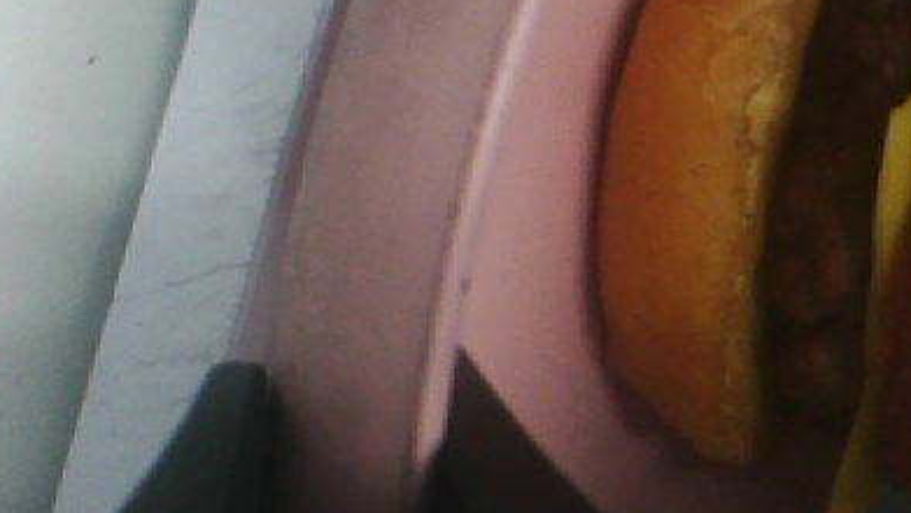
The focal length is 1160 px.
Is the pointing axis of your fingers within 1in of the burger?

No

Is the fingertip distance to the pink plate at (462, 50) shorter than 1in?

No

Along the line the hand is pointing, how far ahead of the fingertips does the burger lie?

1.2in

